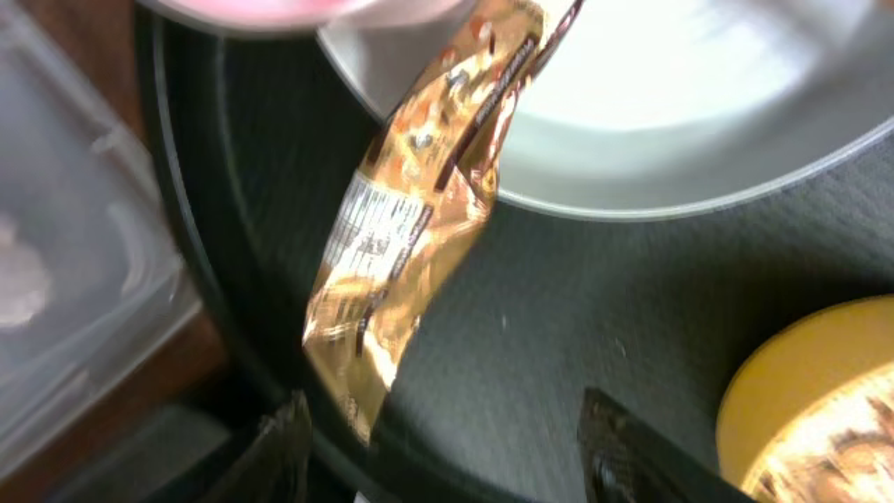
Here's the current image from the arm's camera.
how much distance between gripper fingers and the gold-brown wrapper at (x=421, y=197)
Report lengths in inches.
I estimate 2.0 in.

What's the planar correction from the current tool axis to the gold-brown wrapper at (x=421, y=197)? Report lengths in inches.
The gripper should go 0.2 in left and 1.3 in up.

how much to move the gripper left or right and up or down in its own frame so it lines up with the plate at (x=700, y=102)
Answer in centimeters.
In the gripper's own frame, pointing the fingers straight at the plate at (x=700, y=102) calls for a shift of 7.5 cm right and 5.4 cm up.

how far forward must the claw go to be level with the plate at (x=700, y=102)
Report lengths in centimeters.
About 6.8 cm along the axis.

